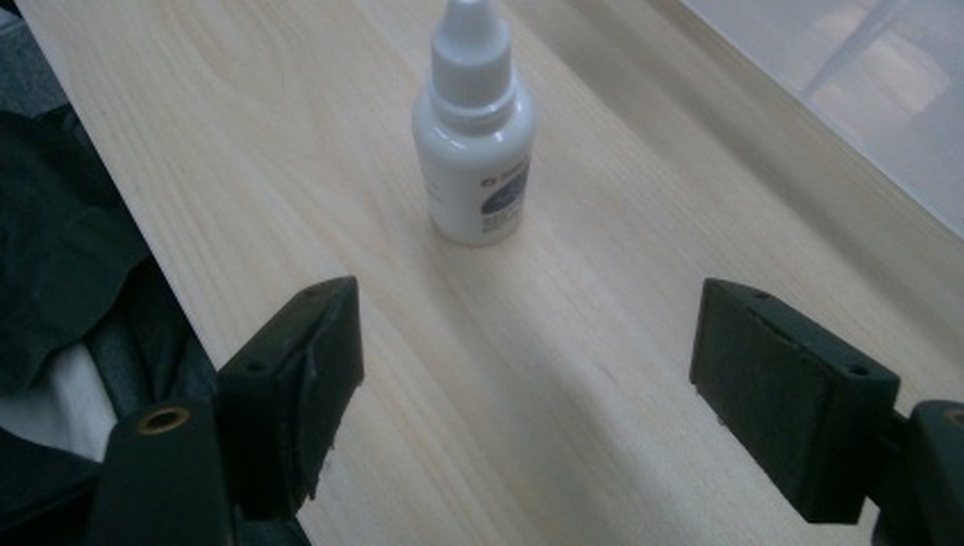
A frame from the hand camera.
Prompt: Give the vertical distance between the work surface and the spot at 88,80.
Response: Its height is 0.000m.

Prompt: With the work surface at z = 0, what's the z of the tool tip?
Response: I'd estimate 0.040m.

